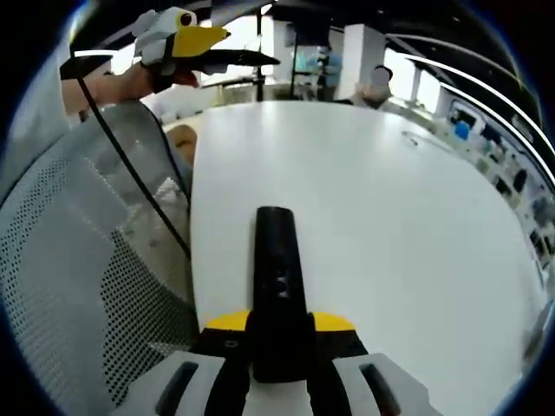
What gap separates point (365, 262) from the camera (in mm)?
151

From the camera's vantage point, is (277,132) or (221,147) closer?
(221,147)

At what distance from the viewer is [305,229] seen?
0.177 metres

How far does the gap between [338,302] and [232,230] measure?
0.375 ft

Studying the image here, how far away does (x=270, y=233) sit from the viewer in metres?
0.139

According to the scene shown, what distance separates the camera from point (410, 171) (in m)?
0.282

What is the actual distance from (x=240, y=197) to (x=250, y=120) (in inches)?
13.07

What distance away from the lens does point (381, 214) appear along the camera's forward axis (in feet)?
0.637

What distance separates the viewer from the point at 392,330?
0.105m

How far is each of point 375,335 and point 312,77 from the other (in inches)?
93.07

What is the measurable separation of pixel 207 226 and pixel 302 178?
135mm

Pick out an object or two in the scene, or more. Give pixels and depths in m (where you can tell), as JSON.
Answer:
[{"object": "mesh chair", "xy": [77, 259]}, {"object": "black remote", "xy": [277, 277], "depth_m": 0.115}]

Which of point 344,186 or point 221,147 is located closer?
point 344,186

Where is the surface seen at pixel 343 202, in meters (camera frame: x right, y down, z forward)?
(0.077, -0.023, 0.205)

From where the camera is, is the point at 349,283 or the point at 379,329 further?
the point at 349,283

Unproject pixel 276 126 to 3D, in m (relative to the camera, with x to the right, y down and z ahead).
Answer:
(-0.005, -0.219, 0.384)

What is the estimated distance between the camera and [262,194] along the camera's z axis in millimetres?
210

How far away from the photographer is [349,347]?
0.212ft
